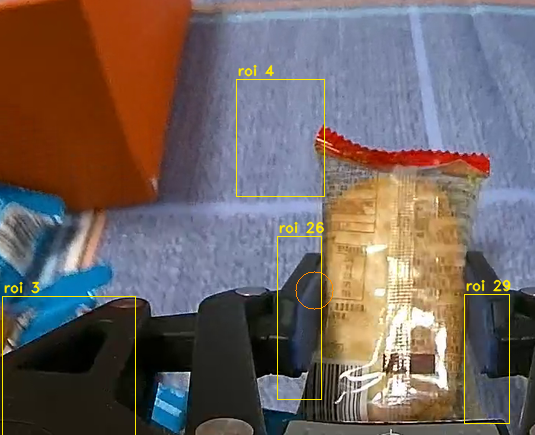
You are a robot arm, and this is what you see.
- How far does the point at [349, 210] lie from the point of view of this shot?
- Maybe 137mm.
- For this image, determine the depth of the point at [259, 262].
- Roughly 217mm from the viewpoint.
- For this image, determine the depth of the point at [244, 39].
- About 318mm from the camera.
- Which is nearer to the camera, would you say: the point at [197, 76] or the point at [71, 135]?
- Pretty sure it's the point at [71, 135].
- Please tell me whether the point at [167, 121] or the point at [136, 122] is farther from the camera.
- The point at [167, 121] is deeper.
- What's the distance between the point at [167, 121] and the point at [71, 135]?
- About 75mm.
